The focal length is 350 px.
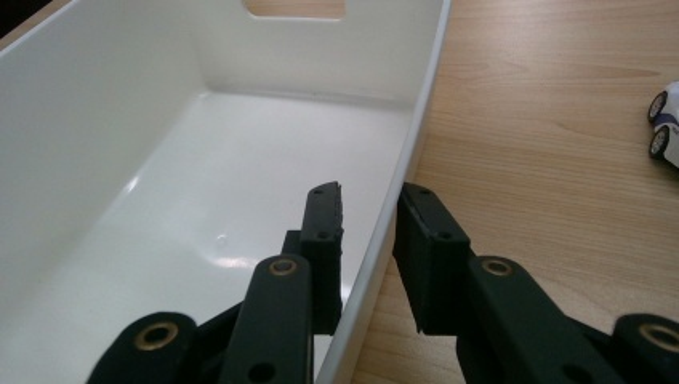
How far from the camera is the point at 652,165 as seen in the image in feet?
0.584

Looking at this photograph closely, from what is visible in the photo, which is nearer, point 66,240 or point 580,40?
point 66,240

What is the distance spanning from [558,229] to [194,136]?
232 mm

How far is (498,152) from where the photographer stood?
19.9 centimetres

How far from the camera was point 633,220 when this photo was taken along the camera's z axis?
16.4 cm

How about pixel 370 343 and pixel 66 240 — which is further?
pixel 66 240

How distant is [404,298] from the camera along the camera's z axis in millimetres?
162

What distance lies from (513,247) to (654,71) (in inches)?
6.21

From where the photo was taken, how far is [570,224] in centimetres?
16.8

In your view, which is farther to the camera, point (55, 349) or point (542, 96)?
point (542, 96)

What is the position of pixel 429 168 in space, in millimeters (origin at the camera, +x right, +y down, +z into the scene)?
(52, -13, 201)

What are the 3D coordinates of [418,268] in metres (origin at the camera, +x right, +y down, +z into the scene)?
(0.018, 0.018, 0.080)

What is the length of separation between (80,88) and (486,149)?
0.237 metres

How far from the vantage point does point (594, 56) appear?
0.230m

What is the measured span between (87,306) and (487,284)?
206 mm

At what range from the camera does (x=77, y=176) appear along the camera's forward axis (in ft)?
0.668

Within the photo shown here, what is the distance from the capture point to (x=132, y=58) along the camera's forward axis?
222 mm

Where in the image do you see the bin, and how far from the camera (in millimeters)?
(136, 135), 233 millimeters
